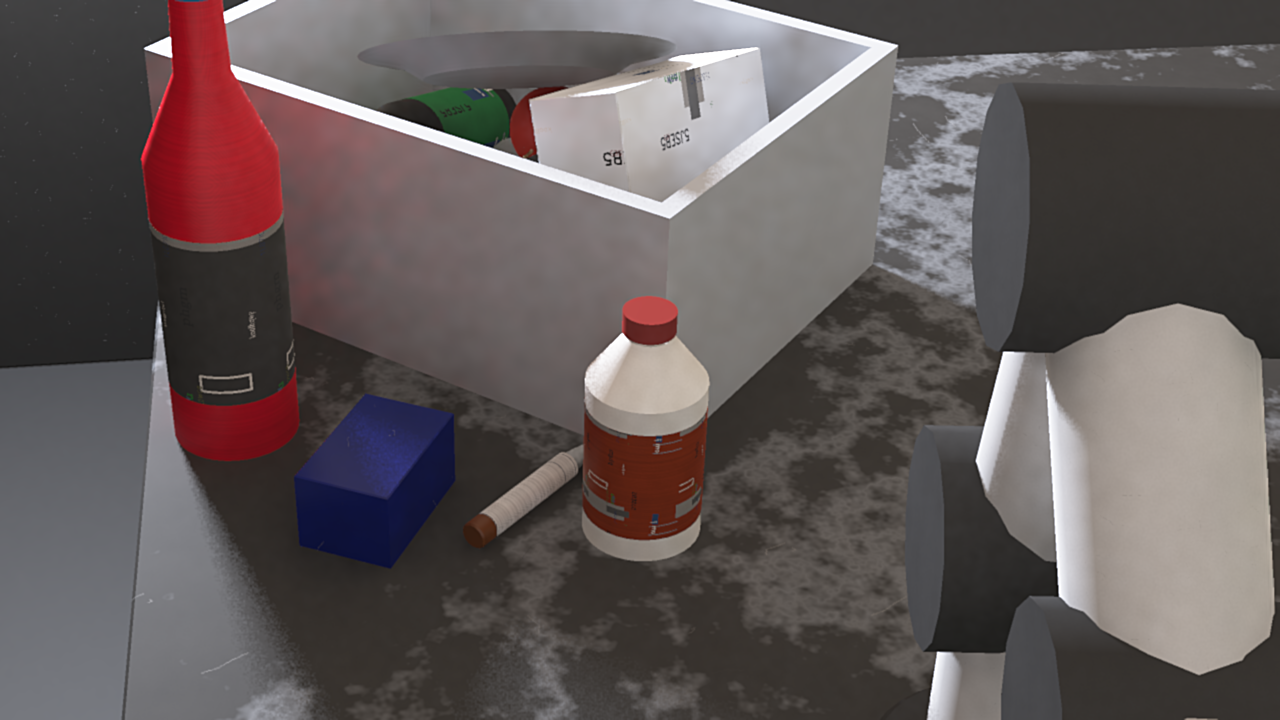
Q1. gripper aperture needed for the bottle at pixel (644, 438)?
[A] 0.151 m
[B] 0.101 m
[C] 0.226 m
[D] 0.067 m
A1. D

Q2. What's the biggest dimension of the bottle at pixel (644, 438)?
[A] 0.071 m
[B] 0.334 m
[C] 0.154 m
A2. C

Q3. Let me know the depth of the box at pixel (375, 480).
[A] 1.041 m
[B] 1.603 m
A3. A

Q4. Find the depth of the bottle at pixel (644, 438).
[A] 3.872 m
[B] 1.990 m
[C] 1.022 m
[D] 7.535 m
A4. C

